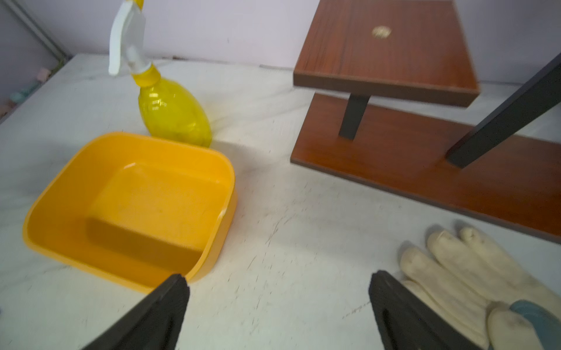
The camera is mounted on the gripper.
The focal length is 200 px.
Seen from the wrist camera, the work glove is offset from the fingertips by 0.224 metres to the right.
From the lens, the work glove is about 0.220 metres away.
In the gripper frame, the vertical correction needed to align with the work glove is 0.121 metres down.
